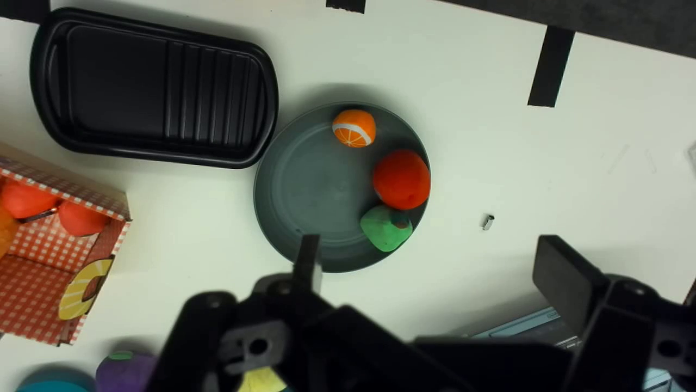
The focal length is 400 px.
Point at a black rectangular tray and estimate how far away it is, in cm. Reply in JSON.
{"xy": [157, 86], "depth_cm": 46.8}
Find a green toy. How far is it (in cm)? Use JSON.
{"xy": [385, 227], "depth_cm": 53.9}
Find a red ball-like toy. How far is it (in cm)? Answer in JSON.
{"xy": [402, 180], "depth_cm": 51.4}
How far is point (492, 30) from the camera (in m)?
0.542
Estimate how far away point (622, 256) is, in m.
0.775
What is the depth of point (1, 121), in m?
0.445
